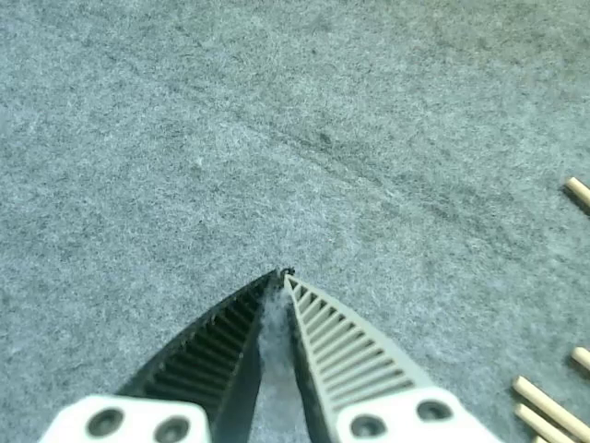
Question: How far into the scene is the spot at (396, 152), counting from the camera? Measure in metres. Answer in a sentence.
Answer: In this image, the depth of the spot at (396, 152) is roughly 0.191 metres.

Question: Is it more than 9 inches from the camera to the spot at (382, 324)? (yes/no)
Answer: no

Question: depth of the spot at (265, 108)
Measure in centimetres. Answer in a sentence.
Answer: Looking through the camera, the spot at (265, 108) is about 20.2 centimetres away.

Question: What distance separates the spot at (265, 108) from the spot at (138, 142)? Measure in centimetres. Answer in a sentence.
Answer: Going straight from the spot at (265, 108) to the spot at (138, 142) covers 6.3 centimetres.

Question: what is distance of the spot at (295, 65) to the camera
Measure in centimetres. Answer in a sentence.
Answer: Looking through the camera, the spot at (295, 65) is about 20.9 centimetres away.

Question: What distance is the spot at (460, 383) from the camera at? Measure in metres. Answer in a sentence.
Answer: The distance from the camera to the spot at (460, 383) is 0.162 metres.

